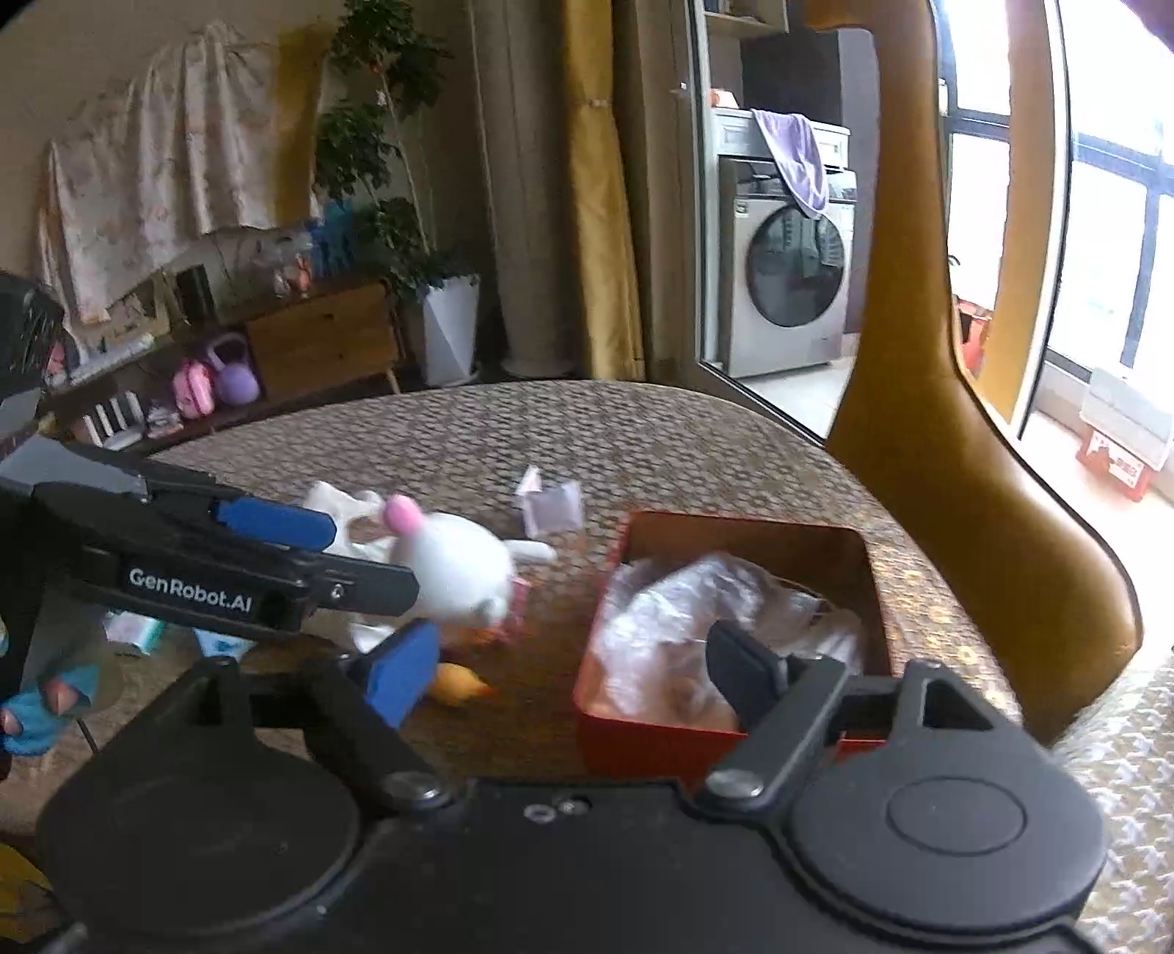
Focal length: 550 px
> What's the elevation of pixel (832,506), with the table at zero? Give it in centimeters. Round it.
0 centimetres.
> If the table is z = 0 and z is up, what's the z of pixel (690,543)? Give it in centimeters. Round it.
4 centimetres.
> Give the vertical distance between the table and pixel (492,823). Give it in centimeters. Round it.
24 centimetres.
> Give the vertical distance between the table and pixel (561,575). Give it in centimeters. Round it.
0 centimetres.
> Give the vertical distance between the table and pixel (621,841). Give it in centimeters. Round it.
24 centimetres.
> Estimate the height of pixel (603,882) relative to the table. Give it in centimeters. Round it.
24 centimetres.
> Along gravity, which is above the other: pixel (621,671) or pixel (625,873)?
Pixel (625,873).
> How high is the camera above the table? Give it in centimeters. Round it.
30 centimetres.
